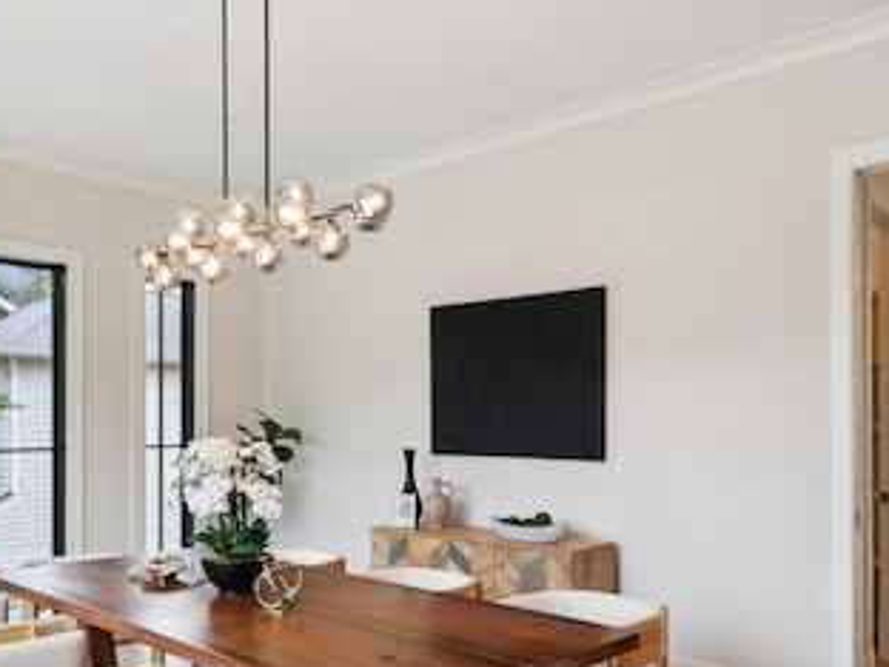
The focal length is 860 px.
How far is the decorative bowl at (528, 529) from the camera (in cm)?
428.9
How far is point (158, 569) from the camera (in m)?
3.168
